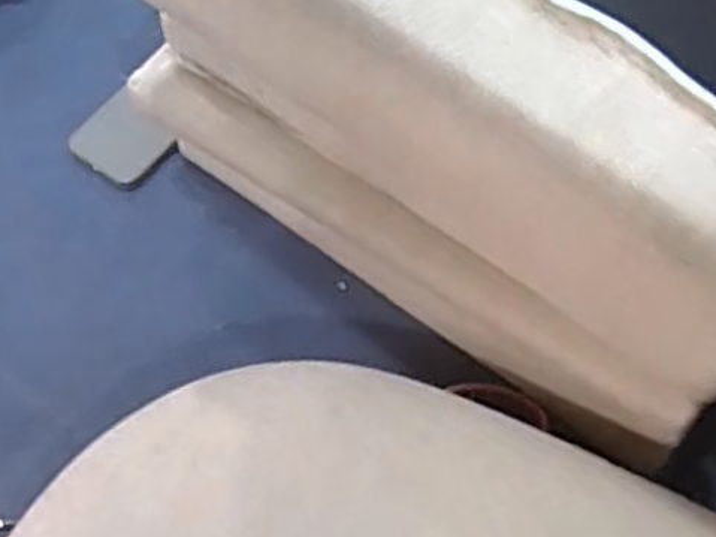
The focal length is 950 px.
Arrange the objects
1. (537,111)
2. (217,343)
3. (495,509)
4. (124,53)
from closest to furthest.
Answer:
(537,111)
(495,509)
(217,343)
(124,53)

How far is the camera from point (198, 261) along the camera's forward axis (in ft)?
2.554

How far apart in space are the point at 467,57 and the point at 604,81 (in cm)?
5.7

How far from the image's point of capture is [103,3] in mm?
862

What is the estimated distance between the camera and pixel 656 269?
456mm

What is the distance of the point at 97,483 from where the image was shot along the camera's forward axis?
24.55 inches

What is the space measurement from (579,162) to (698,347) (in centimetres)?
15.1

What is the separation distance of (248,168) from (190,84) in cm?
8.0

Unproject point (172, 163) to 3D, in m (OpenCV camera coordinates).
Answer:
(-0.161, -0.091, 0.808)

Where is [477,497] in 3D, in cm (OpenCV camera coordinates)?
(7.0, 13.6, 58.3)

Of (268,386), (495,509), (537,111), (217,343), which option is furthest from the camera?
(217,343)

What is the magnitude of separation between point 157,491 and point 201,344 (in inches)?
6.24

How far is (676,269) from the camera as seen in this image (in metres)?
0.437

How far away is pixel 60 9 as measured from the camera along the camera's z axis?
87.0 cm

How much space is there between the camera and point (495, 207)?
532 millimetres

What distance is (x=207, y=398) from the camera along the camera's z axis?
2.155 feet

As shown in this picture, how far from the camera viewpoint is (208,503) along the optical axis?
59.7cm

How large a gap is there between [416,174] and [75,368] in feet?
1.080

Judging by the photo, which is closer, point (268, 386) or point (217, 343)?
point (268, 386)

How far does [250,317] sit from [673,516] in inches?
13.21

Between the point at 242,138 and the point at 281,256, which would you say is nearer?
the point at 242,138

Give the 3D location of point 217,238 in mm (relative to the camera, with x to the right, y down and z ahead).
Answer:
(-118, -25, 787)

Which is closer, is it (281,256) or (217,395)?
(217,395)
